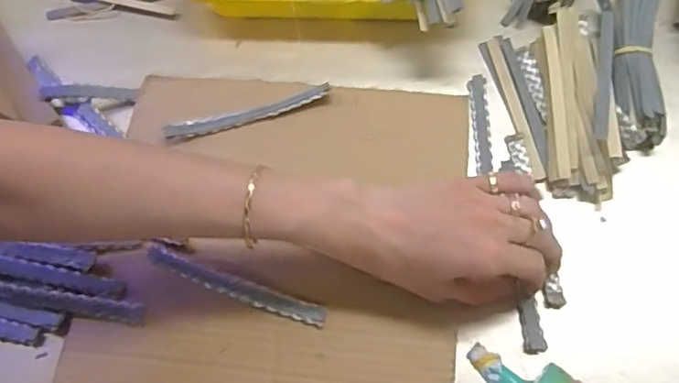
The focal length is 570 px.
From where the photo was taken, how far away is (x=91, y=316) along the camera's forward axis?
392mm

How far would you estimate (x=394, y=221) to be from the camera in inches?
13.56

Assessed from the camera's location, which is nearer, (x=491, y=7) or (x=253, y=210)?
(x=253, y=210)

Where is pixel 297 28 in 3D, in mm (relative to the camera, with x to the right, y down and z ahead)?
(-37, -144, 508)

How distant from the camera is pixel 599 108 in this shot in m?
0.416

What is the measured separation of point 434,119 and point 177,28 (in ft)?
0.808

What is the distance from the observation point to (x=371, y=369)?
366 mm

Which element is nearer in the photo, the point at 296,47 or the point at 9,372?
the point at 9,372

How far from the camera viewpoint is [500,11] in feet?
1.632

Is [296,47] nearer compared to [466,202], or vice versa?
[466,202]

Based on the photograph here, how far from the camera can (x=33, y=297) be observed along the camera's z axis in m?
0.390

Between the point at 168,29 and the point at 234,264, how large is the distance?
24.0 cm

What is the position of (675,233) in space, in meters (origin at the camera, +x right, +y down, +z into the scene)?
(0.238, 0.029, 0.406)

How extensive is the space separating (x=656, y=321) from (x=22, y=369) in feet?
1.396

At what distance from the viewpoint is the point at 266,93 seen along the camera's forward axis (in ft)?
1.539

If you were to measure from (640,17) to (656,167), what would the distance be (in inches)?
4.81

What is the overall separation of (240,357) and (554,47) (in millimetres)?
335

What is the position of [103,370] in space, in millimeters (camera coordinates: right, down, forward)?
(-156, 118, 378)

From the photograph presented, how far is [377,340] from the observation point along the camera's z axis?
37.4cm

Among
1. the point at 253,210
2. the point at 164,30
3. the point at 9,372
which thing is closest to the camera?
the point at 253,210

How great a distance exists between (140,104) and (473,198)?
28.1cm

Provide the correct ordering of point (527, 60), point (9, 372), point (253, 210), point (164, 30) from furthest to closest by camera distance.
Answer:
point (164, 30), point (527, 60), point (9, 372), point (253, 210)

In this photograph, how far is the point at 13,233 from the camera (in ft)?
1.020
